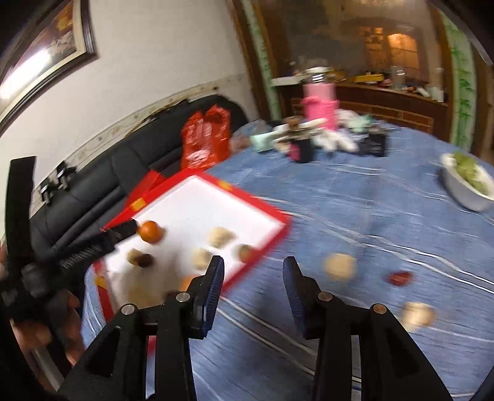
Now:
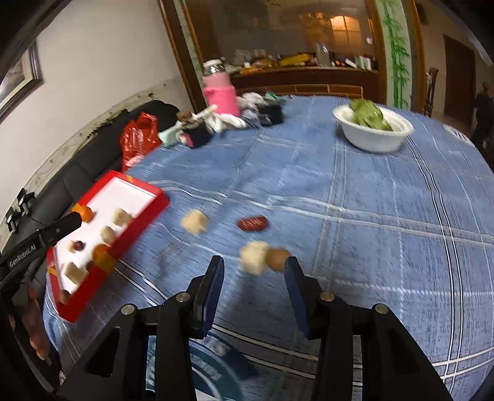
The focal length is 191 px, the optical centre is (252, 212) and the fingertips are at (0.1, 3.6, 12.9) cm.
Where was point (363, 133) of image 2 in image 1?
[466, 190]
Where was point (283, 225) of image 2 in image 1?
[423, 282]
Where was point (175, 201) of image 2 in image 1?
[296, 231]
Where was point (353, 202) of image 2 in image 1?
[467, 265]
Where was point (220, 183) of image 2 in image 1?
[349, 218]
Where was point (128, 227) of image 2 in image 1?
[246, 260]
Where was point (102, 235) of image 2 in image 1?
[194, 259]
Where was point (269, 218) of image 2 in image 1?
[414, 275]
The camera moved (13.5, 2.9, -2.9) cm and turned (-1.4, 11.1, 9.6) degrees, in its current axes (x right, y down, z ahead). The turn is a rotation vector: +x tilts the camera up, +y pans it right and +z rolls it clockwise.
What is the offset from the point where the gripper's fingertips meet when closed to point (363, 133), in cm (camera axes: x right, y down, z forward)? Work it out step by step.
In image 1: (466, 190)
Lens distortion: too large to triangulate
Depth by eye ≈ 23.8 cm
Right of the camera ≈ 17.1 cm
Down from the camera ≈ -12.1 cm
Offset = (right, down, depth) − fingertips = (17.1, -12.1, 23.8) − (0.1, 3.6, 12.9) = (17.0, -15.7, 10.9) cm
If I closed now, would that point be between the fingertips? no
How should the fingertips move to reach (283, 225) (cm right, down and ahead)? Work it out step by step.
In image 1: (423, 282)
Lens distortion: too large to triangulate
Depth by eye ≈ 20.2 cm
Right of the camera = (x − centre x) × depth / focal length = (283 − 252) × 20.2 / 191 = 3.3 cm
Down from the camera = (y − centre y) × depth / focal length = (225 − 212) × 20.2 / 191 = 1.4 cm
Offset = (right, down, depth) − fingertips = (3.3, 1.4, 20.2) − (0.1, 3.6, 12.9) = (3.2, -2.2, 7.3) cm
If I closed now, would that point be between the fingertips? no
